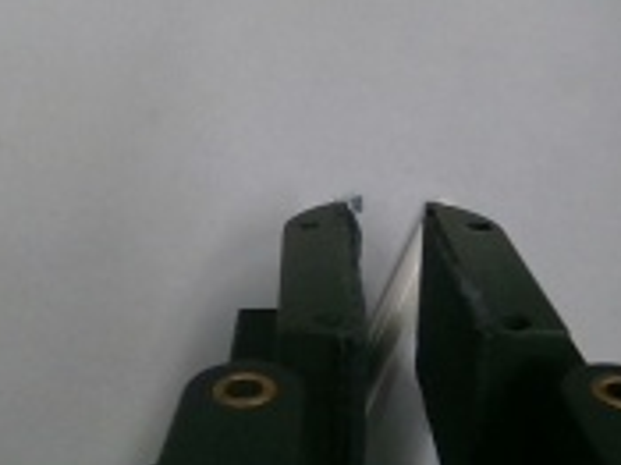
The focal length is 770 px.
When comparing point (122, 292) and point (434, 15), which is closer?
point (122, 292)

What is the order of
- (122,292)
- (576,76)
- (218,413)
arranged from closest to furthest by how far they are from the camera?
(218,413) → (122,292) → (576,76)

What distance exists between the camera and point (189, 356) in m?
0.109

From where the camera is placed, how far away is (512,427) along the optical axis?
0.239 feet

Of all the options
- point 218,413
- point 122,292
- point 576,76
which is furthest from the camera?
point 576,76

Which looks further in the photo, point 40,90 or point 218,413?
point 40,90

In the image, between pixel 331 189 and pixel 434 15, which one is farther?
pixel 434 15

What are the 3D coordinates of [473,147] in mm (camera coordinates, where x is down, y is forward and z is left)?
(-15, 132, -28)

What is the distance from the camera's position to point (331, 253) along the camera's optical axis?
88mm

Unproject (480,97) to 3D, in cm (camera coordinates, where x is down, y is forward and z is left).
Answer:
(-2.4, 13.7, -3.1)

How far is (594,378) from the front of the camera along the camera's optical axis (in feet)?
0.226

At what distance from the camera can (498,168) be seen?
0.429 feet

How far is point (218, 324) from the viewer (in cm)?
11.2

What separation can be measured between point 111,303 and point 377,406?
41 mm

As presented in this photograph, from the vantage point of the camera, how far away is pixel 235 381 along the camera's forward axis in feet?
0.230

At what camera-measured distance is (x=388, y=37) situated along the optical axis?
5.55 inches

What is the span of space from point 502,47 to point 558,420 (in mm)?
93

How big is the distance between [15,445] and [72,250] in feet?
0.094

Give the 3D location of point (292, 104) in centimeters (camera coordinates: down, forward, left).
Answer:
(-2.2, 13.1, 0.3)

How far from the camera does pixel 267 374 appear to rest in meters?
0.070

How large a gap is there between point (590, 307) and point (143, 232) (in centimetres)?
7.0
